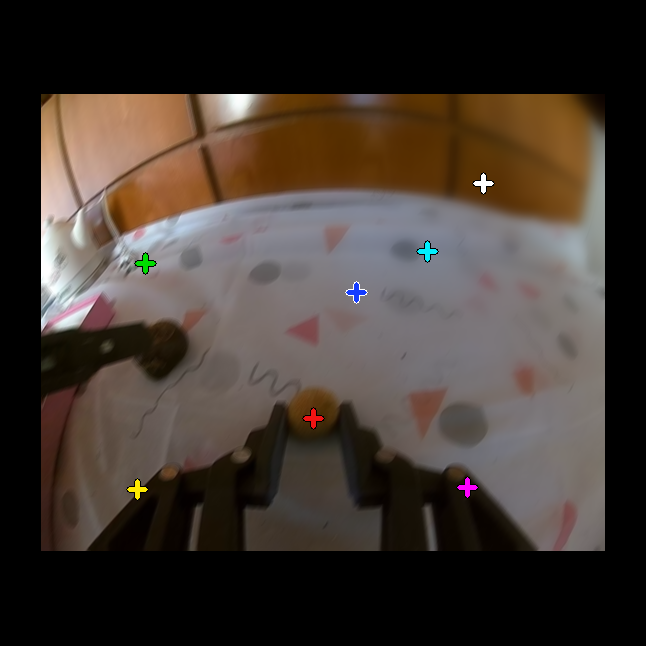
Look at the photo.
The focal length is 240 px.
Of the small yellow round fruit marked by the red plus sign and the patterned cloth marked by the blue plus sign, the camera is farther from the patterned cloth.
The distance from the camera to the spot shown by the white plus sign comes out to 28.1 cm.
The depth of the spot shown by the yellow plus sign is 8.1 cm.
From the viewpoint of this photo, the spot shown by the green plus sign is 28.5 cm away.
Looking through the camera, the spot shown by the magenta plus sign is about 5.2 cm away.
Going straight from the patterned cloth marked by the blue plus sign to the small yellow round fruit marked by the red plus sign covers 11.8 cm.
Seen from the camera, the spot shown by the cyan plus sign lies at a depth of 22.1 cm.
